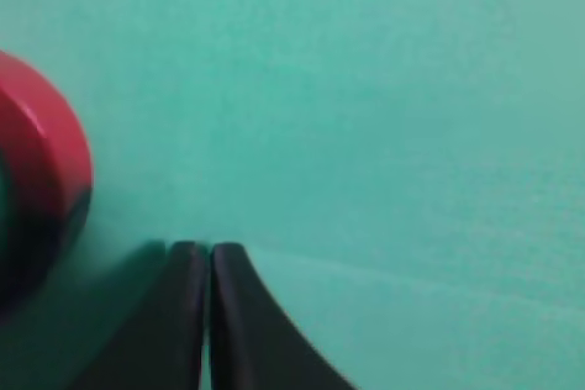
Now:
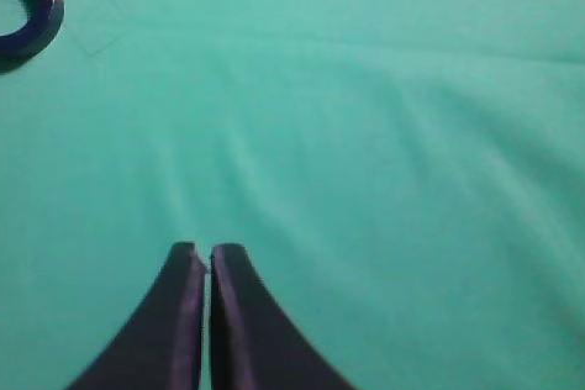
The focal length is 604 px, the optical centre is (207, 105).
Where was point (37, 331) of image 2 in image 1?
out of view
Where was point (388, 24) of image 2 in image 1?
out of view
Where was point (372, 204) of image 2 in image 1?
out of view
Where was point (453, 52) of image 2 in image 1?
out of view
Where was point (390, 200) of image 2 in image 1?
out of view
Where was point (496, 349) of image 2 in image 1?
out of view
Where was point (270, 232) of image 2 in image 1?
out of view
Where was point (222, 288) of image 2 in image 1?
on the gripper
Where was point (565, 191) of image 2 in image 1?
out of view
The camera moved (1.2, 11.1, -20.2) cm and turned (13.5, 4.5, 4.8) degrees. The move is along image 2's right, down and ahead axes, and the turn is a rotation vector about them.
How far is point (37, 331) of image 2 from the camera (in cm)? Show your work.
Match in image 1: out of view, so can't triangulate
Depth by eye: about 36.0 cm
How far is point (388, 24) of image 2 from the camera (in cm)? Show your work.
Match in image 1: out of view, so can't triangulate
Depth by eye: about 37.2 cm
